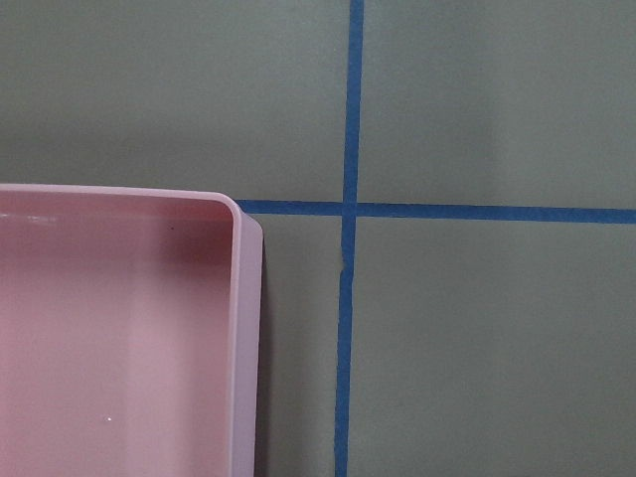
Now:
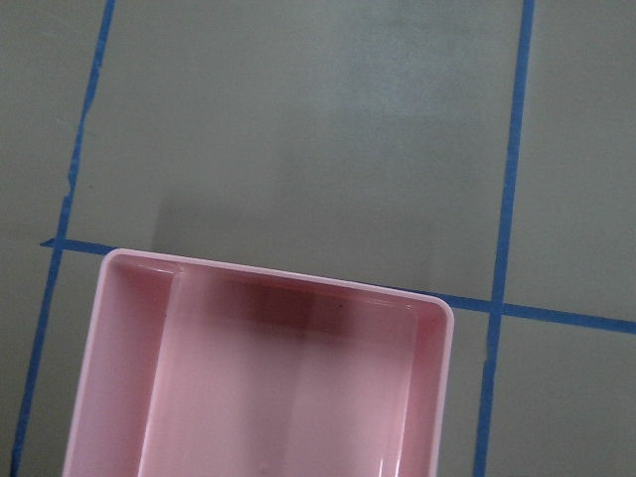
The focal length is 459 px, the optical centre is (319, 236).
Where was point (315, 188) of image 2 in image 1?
[126, 92]
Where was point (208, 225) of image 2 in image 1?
[7, 153]
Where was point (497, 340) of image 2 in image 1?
[353, 246]
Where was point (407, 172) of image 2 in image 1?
[233, 59]
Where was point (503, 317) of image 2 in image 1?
[358, 218]
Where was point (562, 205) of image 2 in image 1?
[418, 76]
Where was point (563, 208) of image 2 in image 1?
[419, 80]
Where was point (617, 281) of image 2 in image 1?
[487, 160]
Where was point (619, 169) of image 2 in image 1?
[482, 24]
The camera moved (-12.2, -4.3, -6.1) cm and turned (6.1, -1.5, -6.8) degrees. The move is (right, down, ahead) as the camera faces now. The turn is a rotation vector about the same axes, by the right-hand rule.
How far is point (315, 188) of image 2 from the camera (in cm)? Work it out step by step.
Match in image 1: (126, 92)
Lens distortion: small
With the camera's turn undone = (126, 92) rotated by (-6.1, 1.5, 6.8) degrees = (160, 125)
Parallax in x = 160 - 315 = -155 px
Pixels from centre = 160 - 319 = -159 px
Depth = (focal length * move right - pixels from centre * move ahead) / parallax = (459 * (-12.2) - (-159) * (-6.1)) / (-155) = (-5599.8 - 969.9) / (-155) = -6569.7 / (-155) = 42.4 cm
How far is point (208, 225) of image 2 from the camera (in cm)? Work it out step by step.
Match in image 1: (7, 153)
Lens distortion: small
With the camera's turn undone = (7, 153) rotated by (-6.1, 1.5, 6.8) degrees = (38, 169)
Parallax in x = 38 - 208 = -170 px
Pixels from centre = 38 - 319 = -281 px
Depth = (focal length * move right - pixels from centre * move ahead) / parallax = (459 * (-12.2) - (-281) * (-6.1)) / (-170) = (-5599.8 - 1714.1) / (-170) = -7313.9 / (-170) = 43.0 cm
